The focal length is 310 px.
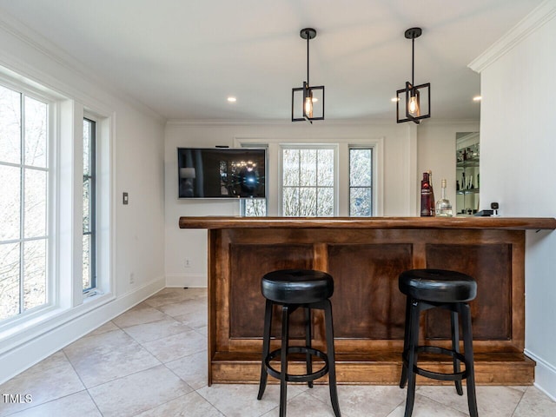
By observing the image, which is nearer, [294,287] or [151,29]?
[294,287]

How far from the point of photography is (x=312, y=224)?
1704 millimetres

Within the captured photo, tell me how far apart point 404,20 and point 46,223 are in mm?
3128

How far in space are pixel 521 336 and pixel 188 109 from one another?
155 inches

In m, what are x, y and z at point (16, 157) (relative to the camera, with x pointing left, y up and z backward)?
(1.95, 0.38, -2.31)

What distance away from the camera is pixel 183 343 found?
2598 mm

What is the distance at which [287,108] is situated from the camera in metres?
3.85

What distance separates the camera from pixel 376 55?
2525 millimetres

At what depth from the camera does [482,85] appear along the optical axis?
8.38 ft

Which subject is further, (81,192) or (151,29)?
(81,192)

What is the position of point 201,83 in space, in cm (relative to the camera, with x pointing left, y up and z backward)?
(78, 126, -311)

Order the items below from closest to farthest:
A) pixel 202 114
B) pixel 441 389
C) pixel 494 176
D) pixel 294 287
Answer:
pixel 294 287
pixel 441 389
pixel 494 176
pixel 202 114

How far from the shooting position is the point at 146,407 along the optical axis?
176cm

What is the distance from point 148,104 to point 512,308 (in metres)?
4.04

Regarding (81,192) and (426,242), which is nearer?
(426,242)

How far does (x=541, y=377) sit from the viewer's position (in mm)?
1885

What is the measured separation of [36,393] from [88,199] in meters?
1.76

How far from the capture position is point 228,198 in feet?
14.0

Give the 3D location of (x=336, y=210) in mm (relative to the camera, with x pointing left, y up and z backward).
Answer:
(-853, -32, -4484)

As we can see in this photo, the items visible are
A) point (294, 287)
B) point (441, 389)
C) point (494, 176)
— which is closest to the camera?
point (294, 287)

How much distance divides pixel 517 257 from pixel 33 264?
3529mm

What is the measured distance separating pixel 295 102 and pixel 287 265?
2290 mm

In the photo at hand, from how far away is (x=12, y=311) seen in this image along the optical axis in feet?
7.35
